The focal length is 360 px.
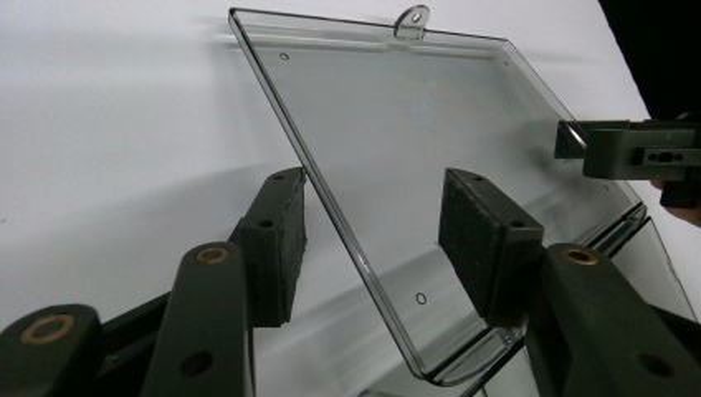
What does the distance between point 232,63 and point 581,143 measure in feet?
0.654

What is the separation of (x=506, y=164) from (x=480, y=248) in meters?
0.145

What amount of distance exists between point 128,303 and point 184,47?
8.1 centimetres

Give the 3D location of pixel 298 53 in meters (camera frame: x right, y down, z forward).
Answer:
(-0.020, -0.058, 0.145)

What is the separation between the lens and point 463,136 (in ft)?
0.629

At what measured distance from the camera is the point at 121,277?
0.294 feet

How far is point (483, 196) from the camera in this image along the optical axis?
0.085 metres

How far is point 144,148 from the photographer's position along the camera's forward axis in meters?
0.101

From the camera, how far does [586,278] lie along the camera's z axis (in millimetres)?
62

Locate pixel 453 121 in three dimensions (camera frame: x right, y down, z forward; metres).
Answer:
(0.056, -0.041, 0.191)

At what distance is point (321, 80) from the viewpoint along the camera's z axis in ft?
0.483

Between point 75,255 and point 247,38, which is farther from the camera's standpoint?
point 247,38

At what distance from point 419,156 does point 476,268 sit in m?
0.091

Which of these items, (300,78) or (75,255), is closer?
(75,255)

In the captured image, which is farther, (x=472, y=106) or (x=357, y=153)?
(x=472, y=106)

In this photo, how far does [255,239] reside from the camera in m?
0.071

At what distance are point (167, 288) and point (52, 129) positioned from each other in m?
0.050

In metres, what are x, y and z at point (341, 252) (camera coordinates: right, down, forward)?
(-0.003, 0.019, 0.128)

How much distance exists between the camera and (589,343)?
0.166ft

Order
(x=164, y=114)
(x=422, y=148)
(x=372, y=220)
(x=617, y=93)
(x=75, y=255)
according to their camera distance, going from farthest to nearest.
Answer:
1. (x=617, y=93)
2. (x=422, y=148)
3. (x=372, y=220)
4. (x=164, y=114)
5. (x=75, y=255)

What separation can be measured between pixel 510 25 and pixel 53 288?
0.311 meters

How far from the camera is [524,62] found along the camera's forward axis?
261mm

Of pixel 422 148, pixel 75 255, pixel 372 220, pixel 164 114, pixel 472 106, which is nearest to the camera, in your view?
pixel 75 255
